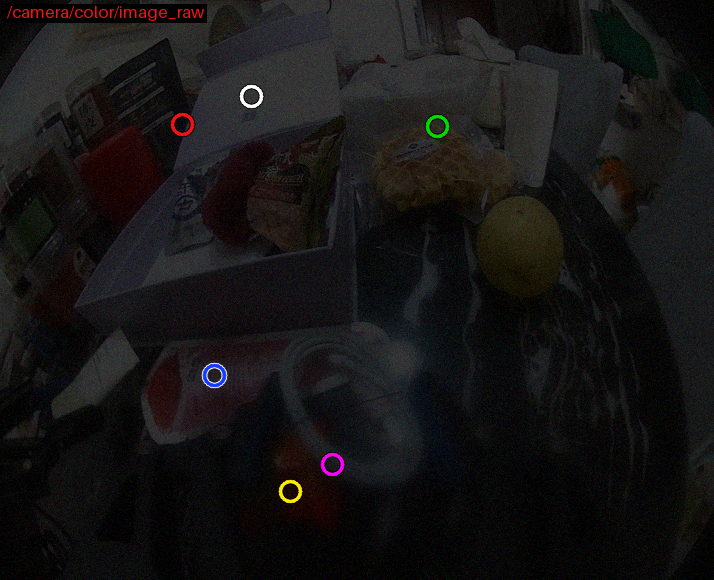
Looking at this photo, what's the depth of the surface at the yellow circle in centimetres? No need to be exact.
8
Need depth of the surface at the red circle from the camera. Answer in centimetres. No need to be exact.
29
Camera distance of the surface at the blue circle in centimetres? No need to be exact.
14
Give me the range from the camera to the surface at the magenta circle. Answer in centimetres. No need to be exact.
9
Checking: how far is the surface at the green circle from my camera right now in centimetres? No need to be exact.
19
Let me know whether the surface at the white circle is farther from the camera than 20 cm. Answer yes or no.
Yes
